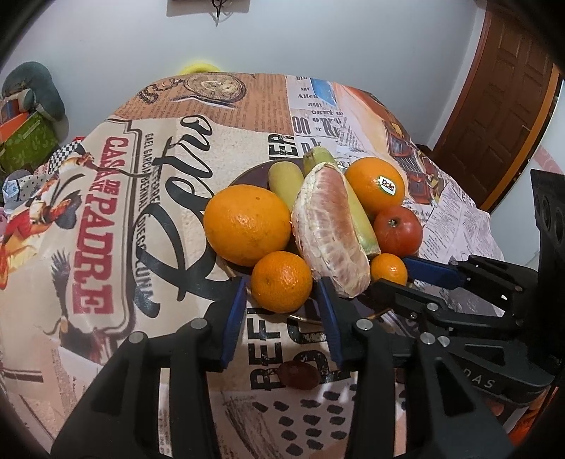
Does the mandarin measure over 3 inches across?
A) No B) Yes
A
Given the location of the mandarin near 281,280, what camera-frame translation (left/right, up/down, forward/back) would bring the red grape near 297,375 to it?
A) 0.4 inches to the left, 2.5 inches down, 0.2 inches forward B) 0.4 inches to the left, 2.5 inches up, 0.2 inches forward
B
